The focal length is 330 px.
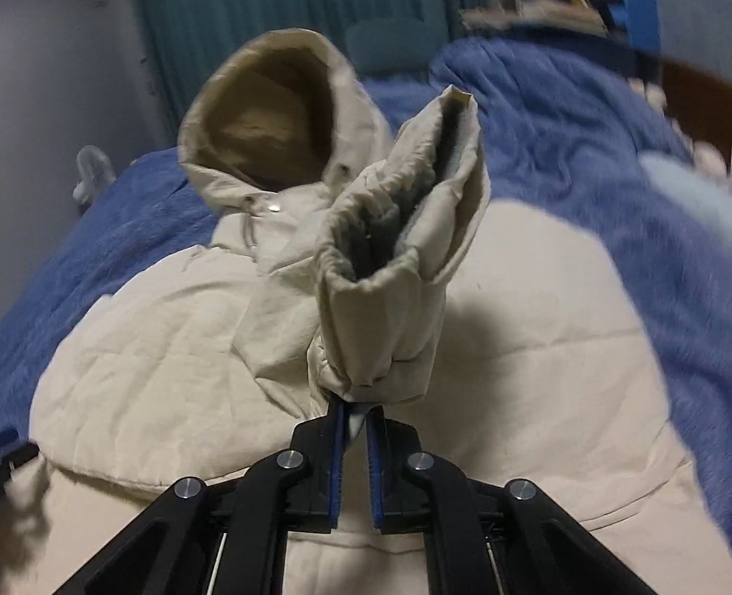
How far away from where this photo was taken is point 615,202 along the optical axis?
302 mm

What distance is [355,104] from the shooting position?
26.8 cm

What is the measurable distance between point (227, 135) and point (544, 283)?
1.253 ft

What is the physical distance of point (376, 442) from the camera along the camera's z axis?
85 millimetres

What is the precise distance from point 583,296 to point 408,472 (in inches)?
7.36

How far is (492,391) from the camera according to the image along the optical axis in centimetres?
17.1

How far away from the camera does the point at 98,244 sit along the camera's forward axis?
1.417ft

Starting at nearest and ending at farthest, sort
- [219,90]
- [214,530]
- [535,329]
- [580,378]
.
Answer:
[214,530] < [580,378] < [535,329] < [219,90]

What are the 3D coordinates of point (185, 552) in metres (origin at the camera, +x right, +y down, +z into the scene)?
(-0.036, 0.050, 0.043)

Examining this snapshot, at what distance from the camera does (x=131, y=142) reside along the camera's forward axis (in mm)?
1700

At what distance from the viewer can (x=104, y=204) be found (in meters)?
0.663

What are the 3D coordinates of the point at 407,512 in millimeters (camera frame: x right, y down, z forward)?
(10, 48, 62)

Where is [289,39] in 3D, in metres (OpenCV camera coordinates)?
(-0.083, -0.293, 0.279)

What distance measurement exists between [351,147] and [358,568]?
1.000ft

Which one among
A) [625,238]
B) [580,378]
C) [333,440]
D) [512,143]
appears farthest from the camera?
[512,143]

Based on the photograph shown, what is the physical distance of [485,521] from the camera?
0.060 m

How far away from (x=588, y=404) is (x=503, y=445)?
0.056 meters

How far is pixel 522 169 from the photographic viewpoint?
0.443m

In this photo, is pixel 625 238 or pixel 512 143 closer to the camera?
pixel 625 238

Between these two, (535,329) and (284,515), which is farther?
(535,329)

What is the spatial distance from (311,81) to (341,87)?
0.095 m

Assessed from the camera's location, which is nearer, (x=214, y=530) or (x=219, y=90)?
(x=214, y=530)

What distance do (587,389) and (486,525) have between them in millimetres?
134
